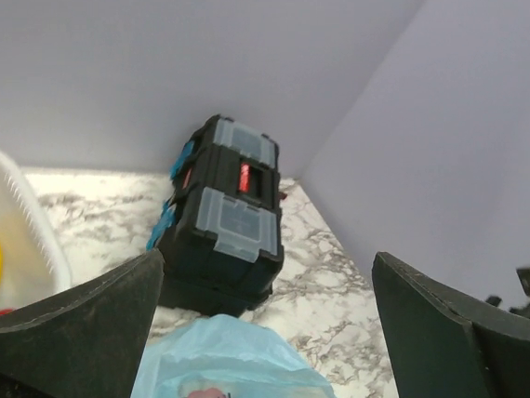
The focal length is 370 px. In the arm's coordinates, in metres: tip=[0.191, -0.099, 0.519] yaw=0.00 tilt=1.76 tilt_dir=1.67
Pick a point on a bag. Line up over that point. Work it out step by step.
Bag: at (222, 375)
Where the gripper would land: below the picture
Gap right in the picture ≈ 0.108 m
Gap up in the picture ≈ 0.158 m
Picture right, in the arm's axes = (cos(yaw), sin(yaw)) = (cos(0.00), sin(0.00)) = (1.000, 0.000)
Picture up, in the arm's axes = (-sin(yaw), cos(yaw)) = (0.000, 1.000)
Move = gap right * picture right + gap up * picture up = 0.108 * (1.000, 0.000) + 0.158 * (0.000, 1.000) = (0.108, 0.158) m
Goal = tip + move = (0.191, -0.099) + (0.108, 0.158) = (0.299, 0.059) m
Distance to move = sqrt(0.108^2 + 0.158^2) = 0.191 m
Lined up to begin with (within 0.02 m)? 0.191 >= 0.02, so no
